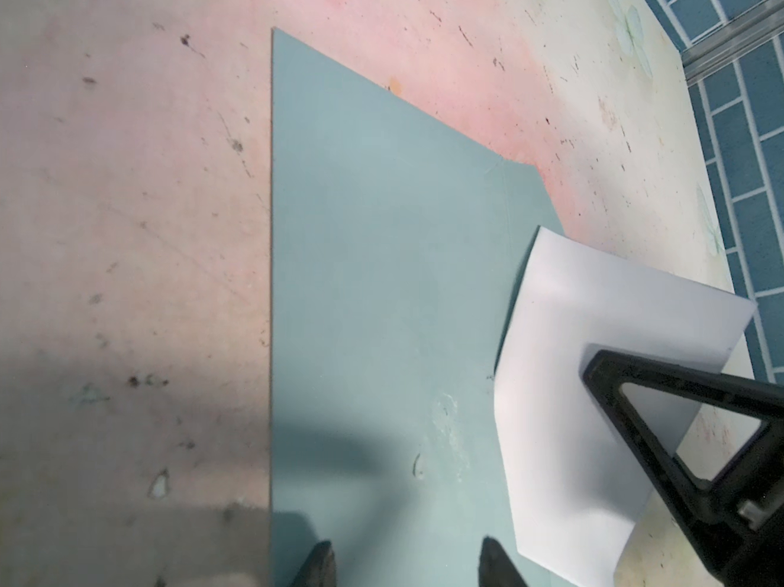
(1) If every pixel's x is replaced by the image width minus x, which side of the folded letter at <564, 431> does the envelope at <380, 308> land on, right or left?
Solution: right
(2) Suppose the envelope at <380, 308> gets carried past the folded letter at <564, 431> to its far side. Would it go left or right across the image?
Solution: right
